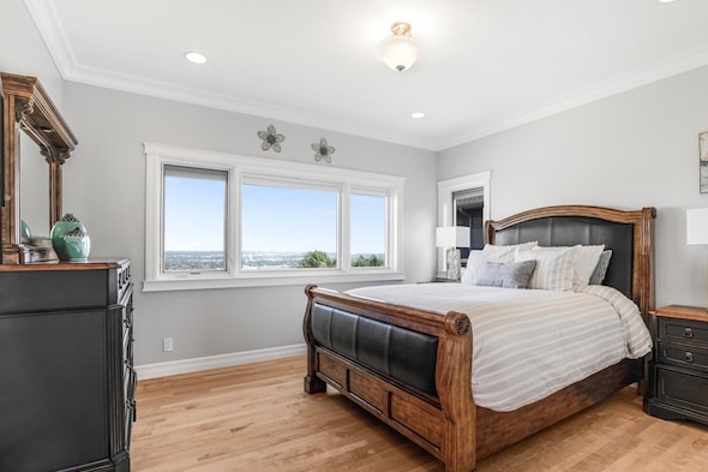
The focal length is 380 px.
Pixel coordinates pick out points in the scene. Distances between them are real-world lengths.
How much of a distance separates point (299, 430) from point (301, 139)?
2944 mm

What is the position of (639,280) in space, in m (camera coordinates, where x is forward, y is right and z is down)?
(2.98, 2.31, 0.36)

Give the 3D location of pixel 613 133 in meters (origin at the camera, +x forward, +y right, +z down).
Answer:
(3.31, 2.32, -0.91)

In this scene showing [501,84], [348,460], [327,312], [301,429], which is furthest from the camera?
[501,84]

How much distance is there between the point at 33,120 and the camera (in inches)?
88.1

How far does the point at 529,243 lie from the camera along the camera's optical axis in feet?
12.1

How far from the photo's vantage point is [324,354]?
2.91 metres

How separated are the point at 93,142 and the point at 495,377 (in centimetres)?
358

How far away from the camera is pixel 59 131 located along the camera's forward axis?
2.52 metres

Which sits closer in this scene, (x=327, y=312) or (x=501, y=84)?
(x=327, y=312)

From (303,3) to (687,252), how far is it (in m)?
3.30

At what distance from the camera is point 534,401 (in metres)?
2.00

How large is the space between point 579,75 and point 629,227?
1356 mm

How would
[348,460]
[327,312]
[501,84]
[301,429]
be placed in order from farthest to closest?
[501,84], [327,312], [301,429], [348,460]

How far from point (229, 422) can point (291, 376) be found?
3.06 ft

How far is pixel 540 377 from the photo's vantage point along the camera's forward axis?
1.99m

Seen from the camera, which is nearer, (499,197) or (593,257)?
(593,257)

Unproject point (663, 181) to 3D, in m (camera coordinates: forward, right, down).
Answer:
(2.98, 2.50, -0.44)

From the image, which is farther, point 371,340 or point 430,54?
point 430,54

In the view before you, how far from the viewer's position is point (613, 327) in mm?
2569

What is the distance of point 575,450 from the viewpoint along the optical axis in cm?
211

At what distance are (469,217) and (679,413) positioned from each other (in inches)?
115

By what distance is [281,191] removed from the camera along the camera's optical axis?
4.22m
